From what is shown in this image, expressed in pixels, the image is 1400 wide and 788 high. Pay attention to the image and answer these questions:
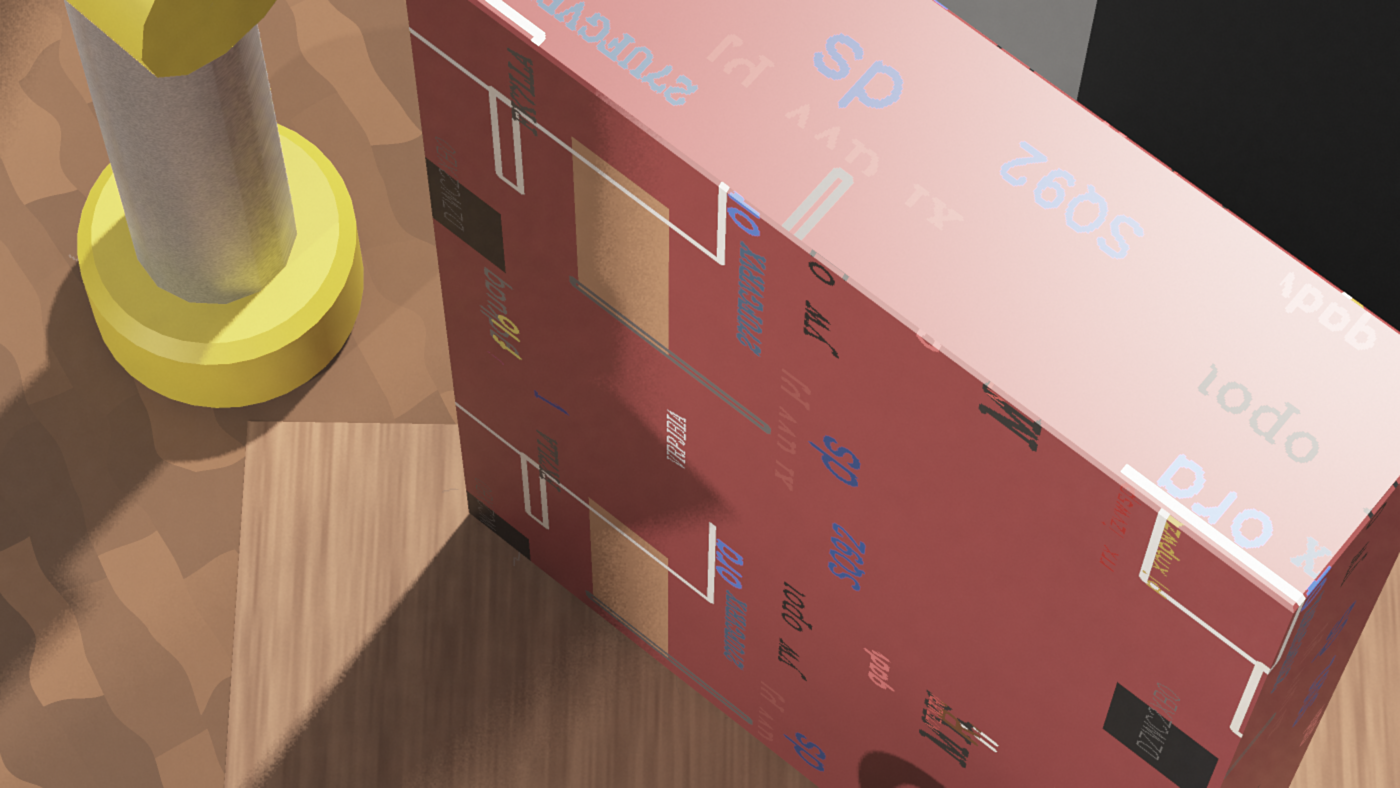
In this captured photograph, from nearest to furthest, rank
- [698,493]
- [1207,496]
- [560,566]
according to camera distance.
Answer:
[1207,496] < [698,493] < [560,566]

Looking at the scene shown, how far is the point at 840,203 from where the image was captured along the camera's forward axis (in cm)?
71.6

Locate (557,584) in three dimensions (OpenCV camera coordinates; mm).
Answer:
(-36, 48, 991)

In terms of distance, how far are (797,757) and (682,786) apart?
3.0 cm

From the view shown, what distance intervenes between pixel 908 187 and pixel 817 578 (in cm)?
15.2

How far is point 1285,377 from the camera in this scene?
703mm

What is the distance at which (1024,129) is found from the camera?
723mm

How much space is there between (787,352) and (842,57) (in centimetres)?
6.2

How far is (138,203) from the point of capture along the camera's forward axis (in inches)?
37.01

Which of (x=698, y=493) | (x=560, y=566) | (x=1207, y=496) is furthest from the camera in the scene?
(x=560, y=566)

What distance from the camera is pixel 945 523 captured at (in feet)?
2.527

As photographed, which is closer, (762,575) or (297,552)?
(762,575)

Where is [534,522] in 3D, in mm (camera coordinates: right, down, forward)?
(-40, 31, 964)

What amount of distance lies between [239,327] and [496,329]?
13.0 centimetres

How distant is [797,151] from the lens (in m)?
0.721

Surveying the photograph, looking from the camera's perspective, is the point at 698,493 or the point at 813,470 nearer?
the point at 813,470

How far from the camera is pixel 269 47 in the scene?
3.448ft

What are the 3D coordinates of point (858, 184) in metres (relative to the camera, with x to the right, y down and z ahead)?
(0.029, -0.038, 0.718)

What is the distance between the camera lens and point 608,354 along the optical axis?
0.831m

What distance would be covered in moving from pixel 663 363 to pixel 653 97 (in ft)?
0.326

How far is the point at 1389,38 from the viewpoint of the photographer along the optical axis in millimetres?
1444

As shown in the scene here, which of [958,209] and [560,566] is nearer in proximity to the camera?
[958,209]

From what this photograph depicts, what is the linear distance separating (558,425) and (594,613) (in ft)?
0.352
